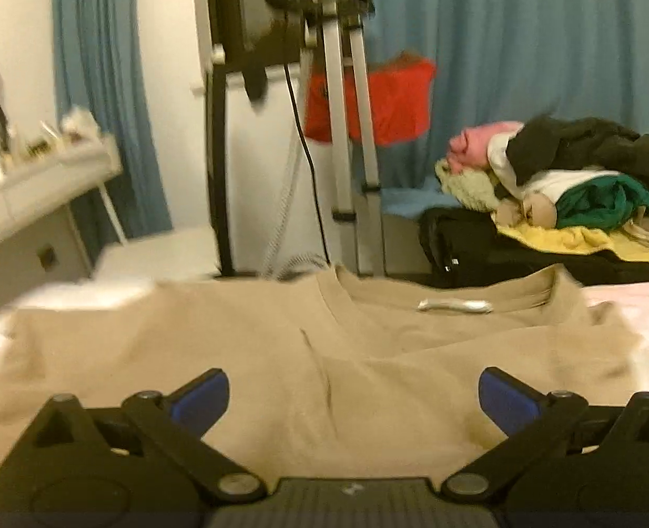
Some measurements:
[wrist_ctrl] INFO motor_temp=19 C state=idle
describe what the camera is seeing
A tan garment is spread out in front of a black gripper with blue pads, with a heap of clothes, a red item, metal poles, a white desk and blue curtains behind it.

Could you figure out which of the point at x=160, y=69 and the point at x=343, y=131 is farther away?
the point at x=160, y=69

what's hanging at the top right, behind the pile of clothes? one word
Curtain

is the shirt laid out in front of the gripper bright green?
No, it's tan.

What's the camera's distance to the point at x=173, y=193?
1.73 metres

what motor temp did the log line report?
19 C

